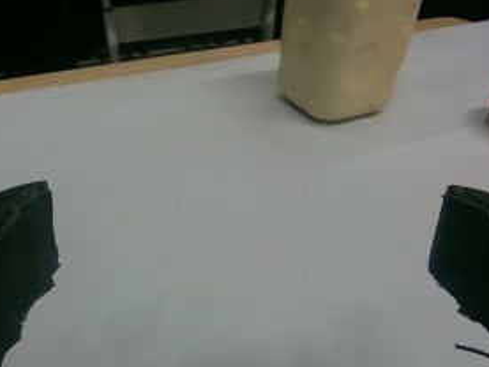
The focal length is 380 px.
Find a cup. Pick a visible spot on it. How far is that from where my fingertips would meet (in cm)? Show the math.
Where the fingertips would meet: at (241, 206), depth ≈ 11.2 cm
Cup: at (350, 9), depth ≈ 26.3 cm
Ahead = object depth - fingertip depth = 26.3 - 11.2 = 15.1 cm
Right of the fingertips ≈ 9.0 cm
Down from the fingertips ≈ -12.7 cm
Distance = √(ahead² + right² + down²) = √(15.1² + 9.0² + (-12.7)²) = 21.7 cm
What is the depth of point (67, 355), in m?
0.163
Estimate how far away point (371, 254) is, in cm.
20.8
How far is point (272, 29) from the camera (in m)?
1.813
